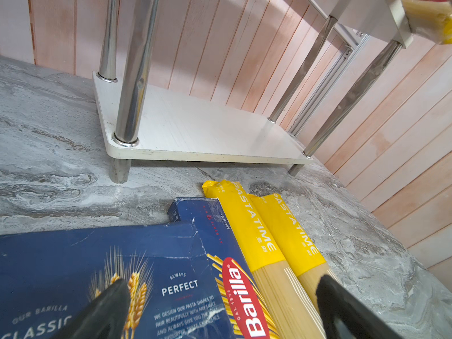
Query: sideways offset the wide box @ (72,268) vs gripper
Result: left: 96 millimetres
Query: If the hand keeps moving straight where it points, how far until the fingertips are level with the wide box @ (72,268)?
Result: 27 millimetres
